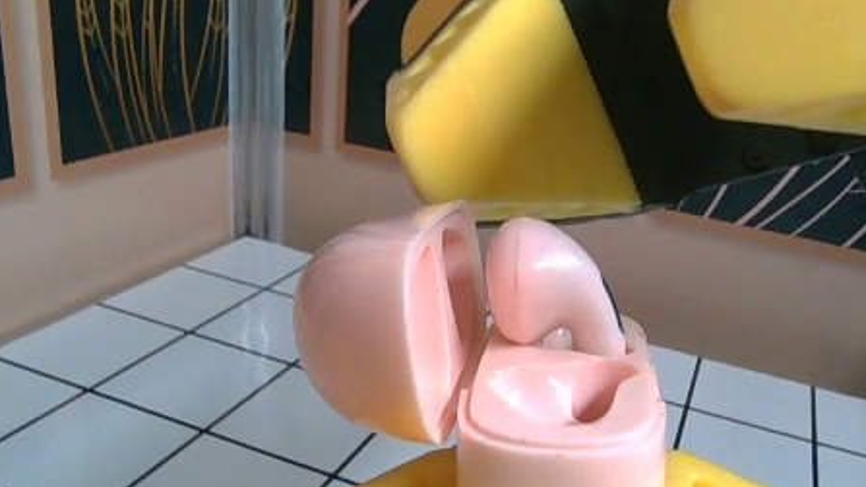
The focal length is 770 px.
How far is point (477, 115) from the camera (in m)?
0.136
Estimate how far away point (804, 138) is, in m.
0.162
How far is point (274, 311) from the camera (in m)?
0.684
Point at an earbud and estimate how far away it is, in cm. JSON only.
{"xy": [547, 288], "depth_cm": 8.9}
